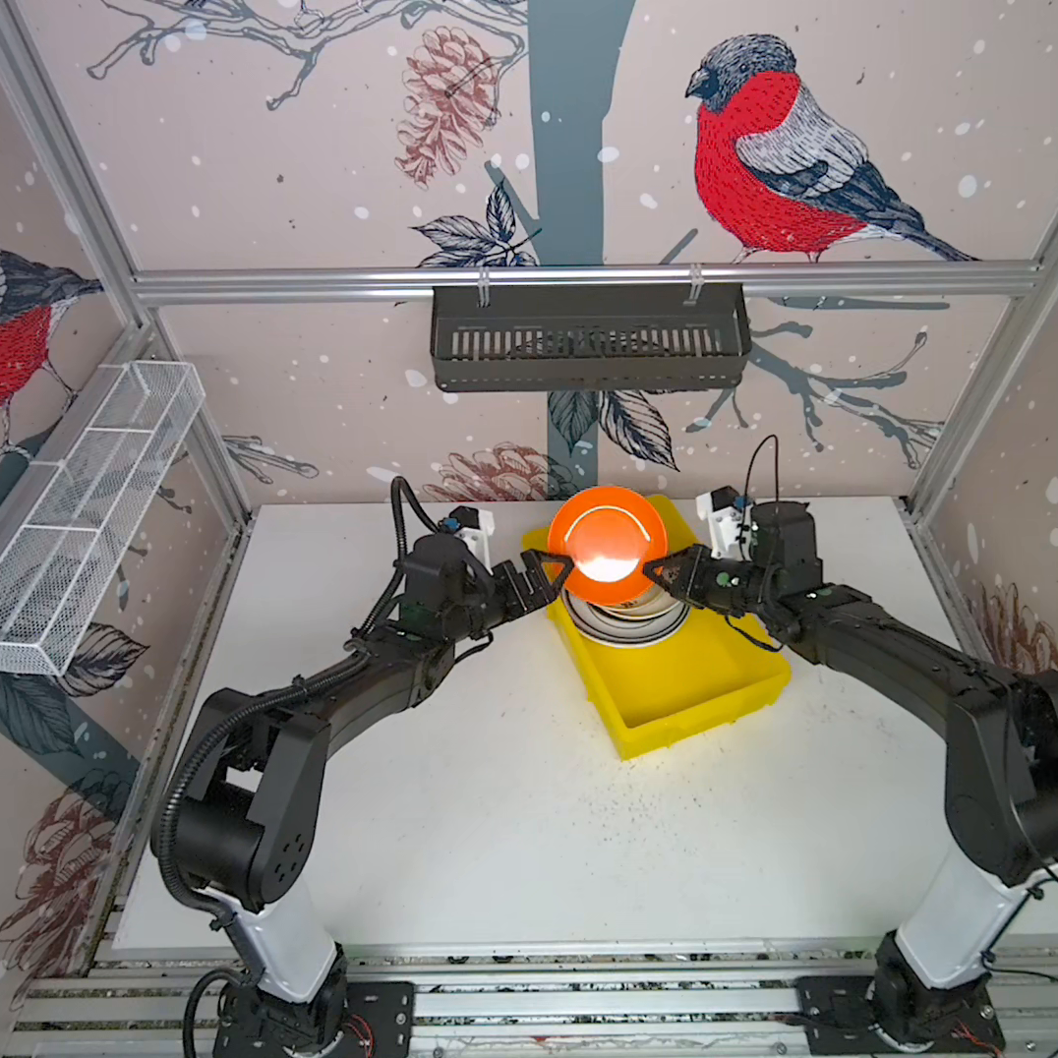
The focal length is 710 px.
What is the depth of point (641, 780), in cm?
92.8
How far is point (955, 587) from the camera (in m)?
1.193
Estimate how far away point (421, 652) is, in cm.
68.5
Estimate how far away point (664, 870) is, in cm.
85.6
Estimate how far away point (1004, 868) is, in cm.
49.2
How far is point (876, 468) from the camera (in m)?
1.246
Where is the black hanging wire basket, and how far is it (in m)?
(487, 338), 0.971 m
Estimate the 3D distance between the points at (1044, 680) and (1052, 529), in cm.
54.9
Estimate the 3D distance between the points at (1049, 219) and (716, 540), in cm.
61.6
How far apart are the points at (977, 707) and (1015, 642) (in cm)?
66.1
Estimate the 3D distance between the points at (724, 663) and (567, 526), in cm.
32.6
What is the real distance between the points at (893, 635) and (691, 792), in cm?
38.9
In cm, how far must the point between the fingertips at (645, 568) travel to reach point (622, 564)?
2.9
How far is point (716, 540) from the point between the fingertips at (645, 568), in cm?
10.7
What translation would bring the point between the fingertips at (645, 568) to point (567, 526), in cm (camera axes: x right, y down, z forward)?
-10.0, -5.4, -0.2
